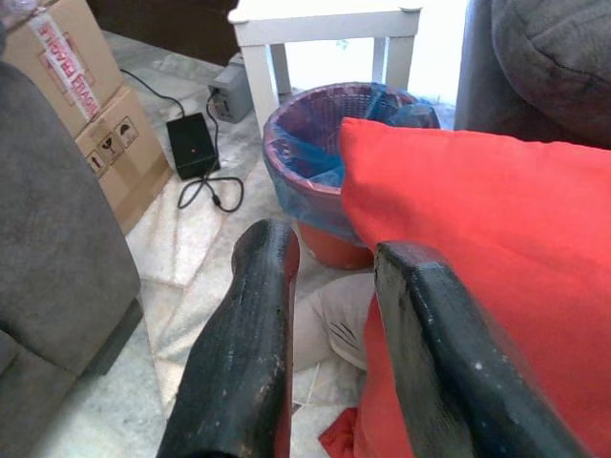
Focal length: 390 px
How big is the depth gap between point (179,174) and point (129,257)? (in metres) 0.276
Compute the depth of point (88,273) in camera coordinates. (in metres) 0.526
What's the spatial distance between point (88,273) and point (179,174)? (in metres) 0.396
